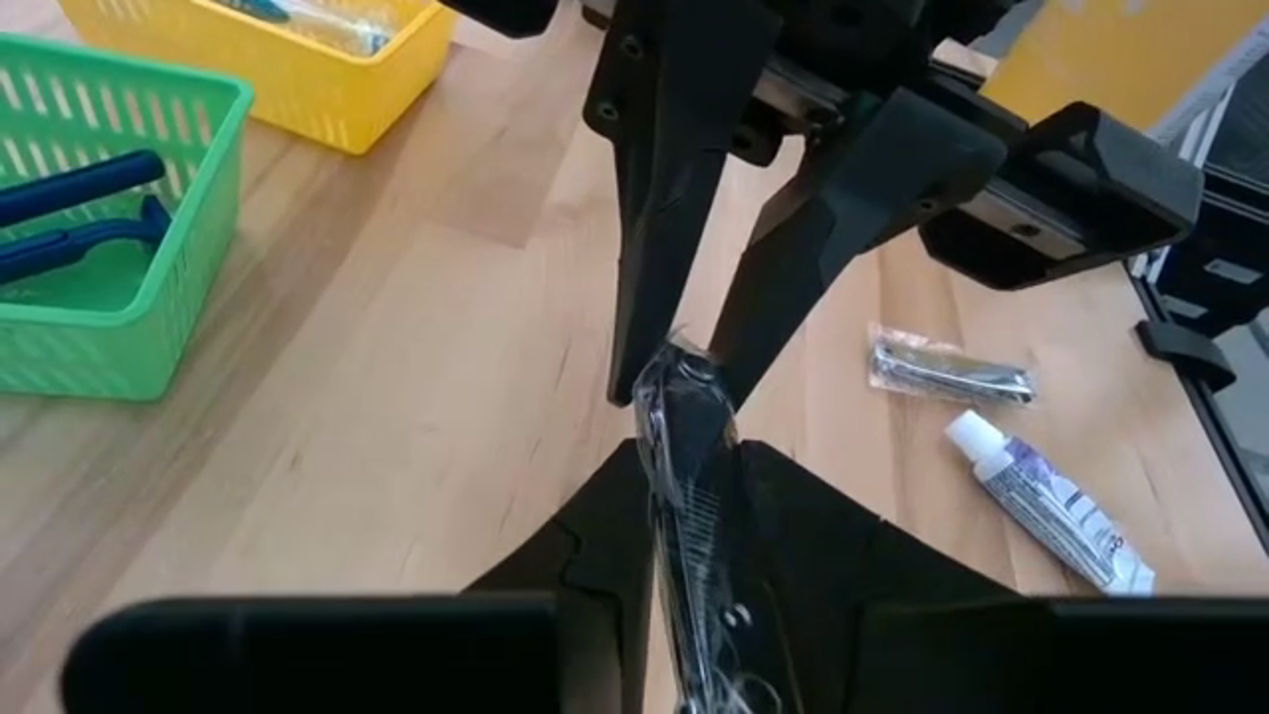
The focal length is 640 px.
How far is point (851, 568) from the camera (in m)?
0.063
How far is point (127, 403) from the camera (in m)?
0.202
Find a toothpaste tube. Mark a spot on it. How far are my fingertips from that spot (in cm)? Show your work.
Where the fingertips would meet: pixel (699, 475), depth: about 11.0 cm
Toothpaste tube: pixel (1041, 498), depth: about 26.3 cm
Forward = object depth - fingertip depth = 26.3 - 11.0 = 15.3 cm
Right of the fingertips: about 15.6 cm
Down from the fingertips: about 3.7 cm
Total distance = sqrt(forward^2 + right^2 + down^2) = sqrt(15.3^2 + 15.6^2 + 3.7^2) = 22.2 cm
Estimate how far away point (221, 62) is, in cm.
27.8
